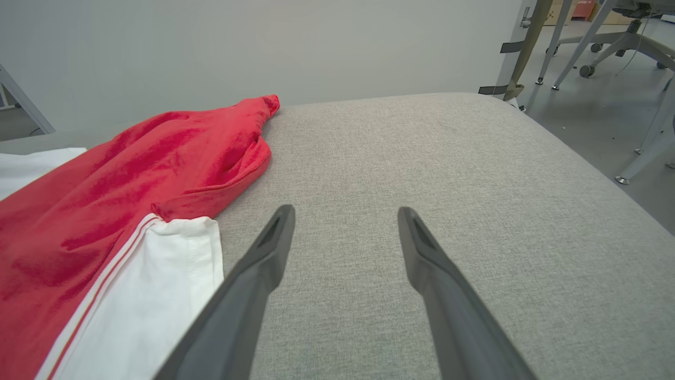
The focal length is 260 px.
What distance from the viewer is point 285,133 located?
1.127 ft

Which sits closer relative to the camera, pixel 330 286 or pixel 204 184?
pixel 330 286

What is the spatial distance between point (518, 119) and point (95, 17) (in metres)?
0.81

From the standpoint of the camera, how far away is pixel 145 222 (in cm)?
20.5

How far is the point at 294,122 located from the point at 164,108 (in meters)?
0.48

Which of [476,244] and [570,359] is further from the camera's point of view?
[476,244]

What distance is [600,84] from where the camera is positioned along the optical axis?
1.29m

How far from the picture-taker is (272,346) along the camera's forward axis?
161 millimetres

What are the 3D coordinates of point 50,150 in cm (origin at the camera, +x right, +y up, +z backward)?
(-40.7, 5.4, -34.8)

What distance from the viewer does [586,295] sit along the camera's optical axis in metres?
0.17

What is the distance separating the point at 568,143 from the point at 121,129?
1.33 m

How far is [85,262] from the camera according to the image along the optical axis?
18.9cm

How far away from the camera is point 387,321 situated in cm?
16.7

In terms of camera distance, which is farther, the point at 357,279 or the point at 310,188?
the point at 310,188

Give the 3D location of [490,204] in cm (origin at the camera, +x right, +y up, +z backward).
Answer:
(14.0, -1.4, -23.4)

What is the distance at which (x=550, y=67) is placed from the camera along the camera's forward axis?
1.48 m

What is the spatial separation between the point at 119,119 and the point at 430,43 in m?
0.79

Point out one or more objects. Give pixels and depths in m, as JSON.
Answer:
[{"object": "pale wall", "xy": [263, 43], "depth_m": 0.540}, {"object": "garment", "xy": [131, 174], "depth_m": 0.269}]
